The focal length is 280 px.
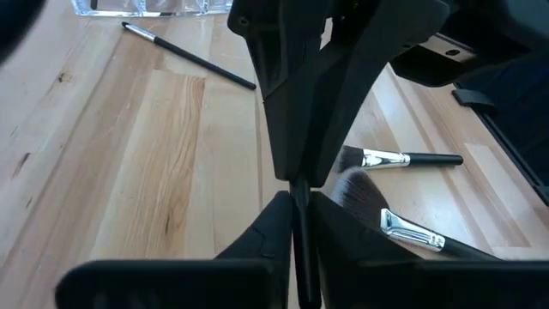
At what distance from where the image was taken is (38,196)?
150 mm

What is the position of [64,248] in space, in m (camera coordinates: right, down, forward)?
(-0.107, 0.046, 0.139)

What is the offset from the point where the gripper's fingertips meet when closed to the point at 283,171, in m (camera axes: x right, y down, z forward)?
(-0.007, -0.014, 0.001)

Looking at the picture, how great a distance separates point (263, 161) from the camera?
0.676 feet

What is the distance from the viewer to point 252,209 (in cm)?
17.9

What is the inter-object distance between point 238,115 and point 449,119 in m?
0.245

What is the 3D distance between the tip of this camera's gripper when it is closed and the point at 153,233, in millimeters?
93

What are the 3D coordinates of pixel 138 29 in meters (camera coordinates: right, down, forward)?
(-0.132, -0.123, 0.265)

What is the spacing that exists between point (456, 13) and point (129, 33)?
0.265m

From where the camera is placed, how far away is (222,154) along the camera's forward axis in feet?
0.660

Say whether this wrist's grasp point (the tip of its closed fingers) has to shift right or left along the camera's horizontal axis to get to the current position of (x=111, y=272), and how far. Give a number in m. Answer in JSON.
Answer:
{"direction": "left", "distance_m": 0.031}

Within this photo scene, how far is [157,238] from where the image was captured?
0.153m

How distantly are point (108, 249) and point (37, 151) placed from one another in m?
0.080

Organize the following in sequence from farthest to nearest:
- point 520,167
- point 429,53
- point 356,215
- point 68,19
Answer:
point 520,167 > point 68,19 > point 356,215 > point 429,53

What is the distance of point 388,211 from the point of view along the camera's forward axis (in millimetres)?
197

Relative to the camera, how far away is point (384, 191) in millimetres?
219

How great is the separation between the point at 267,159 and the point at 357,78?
11.6 cm

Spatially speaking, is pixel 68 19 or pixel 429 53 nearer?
pixel 429 53

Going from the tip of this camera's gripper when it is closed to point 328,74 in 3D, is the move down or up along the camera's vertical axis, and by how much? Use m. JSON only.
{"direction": "up", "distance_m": 0.050}

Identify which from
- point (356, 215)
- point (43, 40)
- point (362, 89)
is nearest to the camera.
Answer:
point (362, 89)

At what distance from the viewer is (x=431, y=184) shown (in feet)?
0.782

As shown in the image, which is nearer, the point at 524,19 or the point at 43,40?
the point at 524,19

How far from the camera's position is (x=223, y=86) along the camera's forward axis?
248 millimetres

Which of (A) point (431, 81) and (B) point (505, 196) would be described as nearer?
(A) point (431, 81)

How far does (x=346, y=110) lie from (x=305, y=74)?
20 mm

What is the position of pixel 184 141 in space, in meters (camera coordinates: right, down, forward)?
(-0.066, -0.012, 0.200)

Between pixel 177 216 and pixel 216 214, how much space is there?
0.076ft
